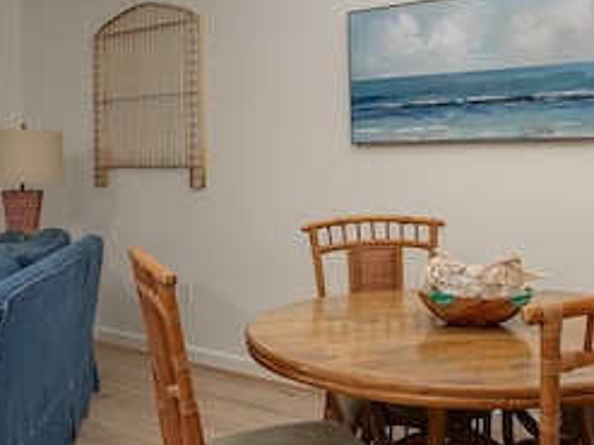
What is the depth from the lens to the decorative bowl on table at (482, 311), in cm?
194.0
